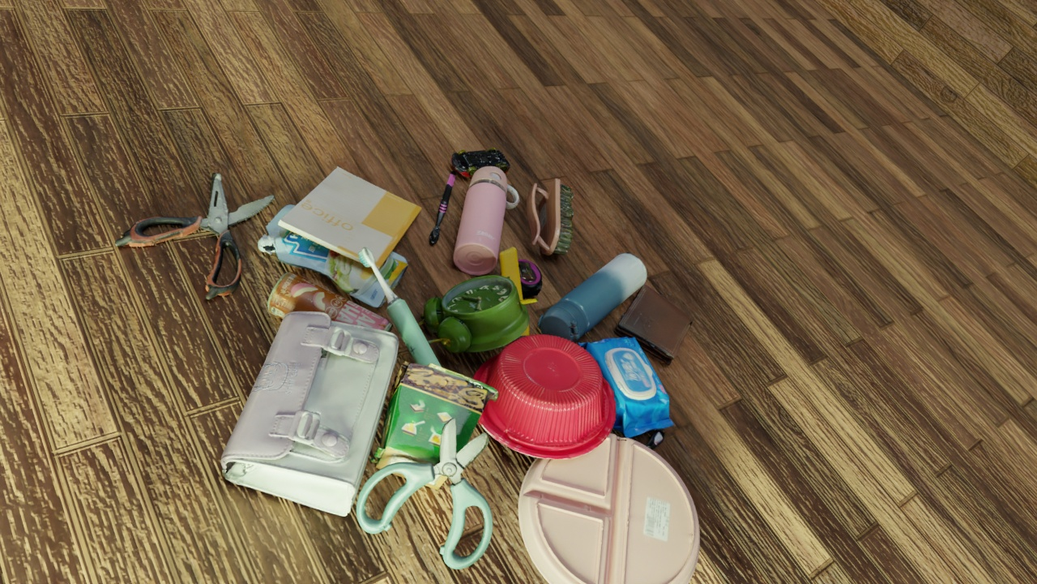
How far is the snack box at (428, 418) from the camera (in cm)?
85.1
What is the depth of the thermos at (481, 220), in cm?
115.1
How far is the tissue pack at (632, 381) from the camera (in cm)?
104.1
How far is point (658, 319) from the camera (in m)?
1.149
